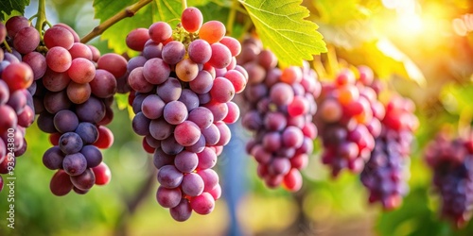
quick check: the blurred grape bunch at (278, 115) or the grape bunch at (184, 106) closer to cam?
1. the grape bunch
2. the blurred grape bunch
1.

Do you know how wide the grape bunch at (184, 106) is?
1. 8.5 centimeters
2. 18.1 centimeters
1.

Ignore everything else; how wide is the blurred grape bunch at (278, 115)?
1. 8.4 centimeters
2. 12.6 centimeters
1.

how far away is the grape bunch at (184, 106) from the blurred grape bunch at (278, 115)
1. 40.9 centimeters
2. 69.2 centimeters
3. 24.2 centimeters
3.

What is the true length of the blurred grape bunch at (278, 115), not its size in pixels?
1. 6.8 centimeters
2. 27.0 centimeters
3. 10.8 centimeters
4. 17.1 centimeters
4.

